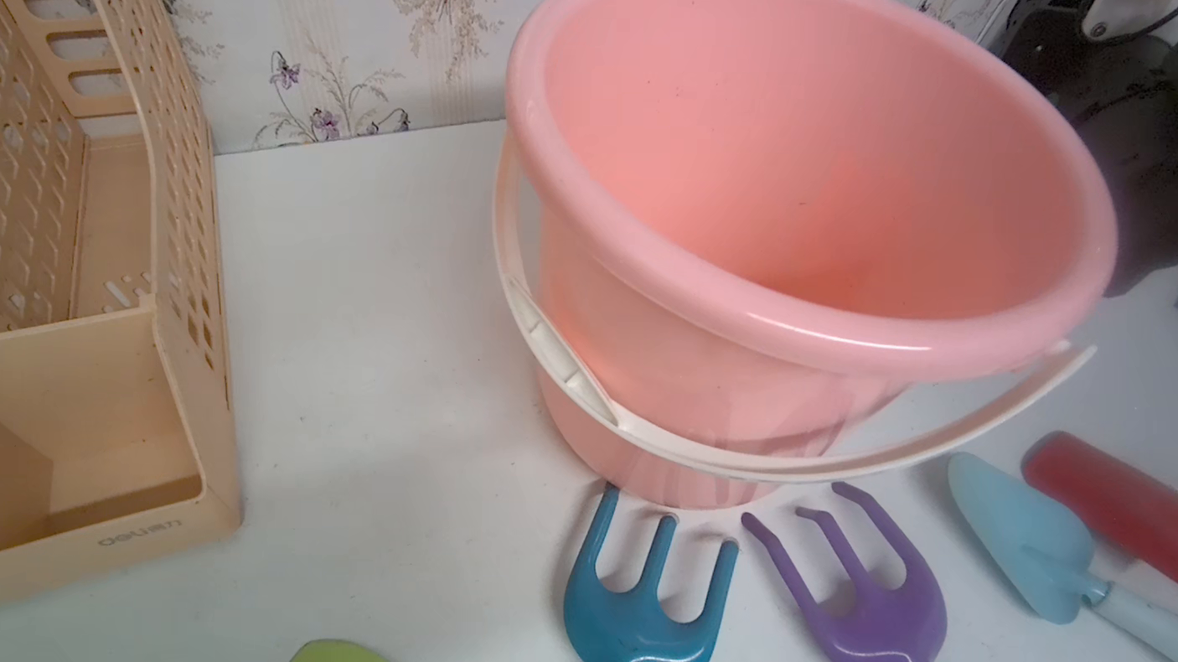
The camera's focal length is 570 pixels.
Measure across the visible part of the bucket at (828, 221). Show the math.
True span ≈ 22.0 cm
Opposite edges: (502, 275), (1079, 141)
Span in pixels = √((1079 − 502)² + (275 − 141)²) = 592 px
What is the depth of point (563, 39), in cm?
21.6
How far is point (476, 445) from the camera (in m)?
0.32
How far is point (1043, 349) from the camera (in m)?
0.16
